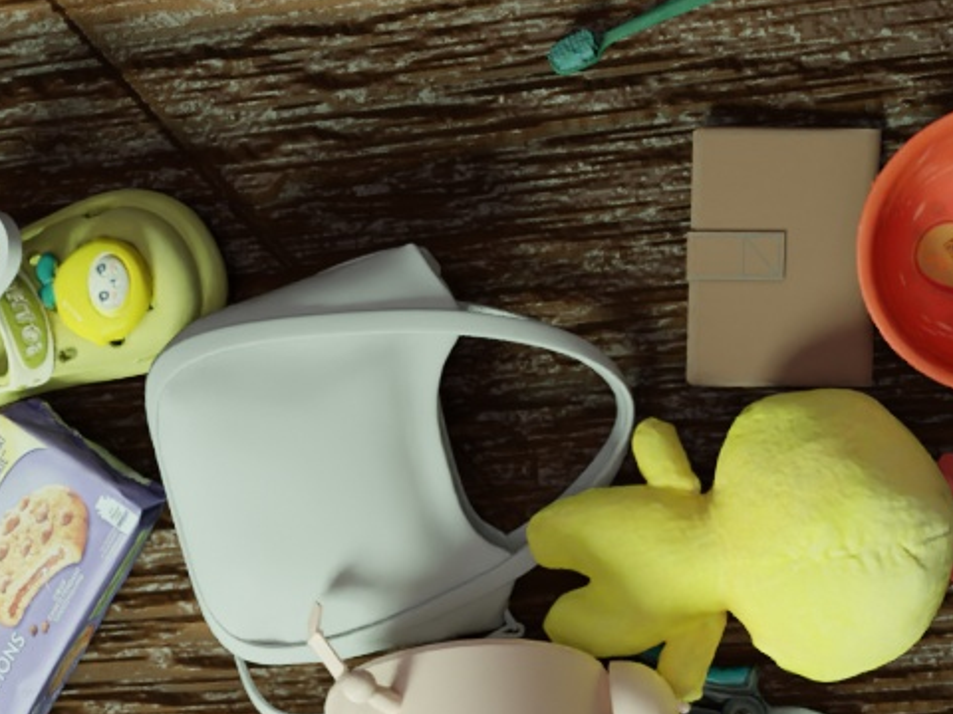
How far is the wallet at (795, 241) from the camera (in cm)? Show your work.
Opposite edges: (783, 127), (783, 388)
Real size ≈ 12.2 cm
Apparent size = 388 - 127 = 261 px
Focal length ≈ 1820 px
Distance from the camera = focal length · real size / apparent size = 1820 · 12.2 / 261 = 85.1 cm
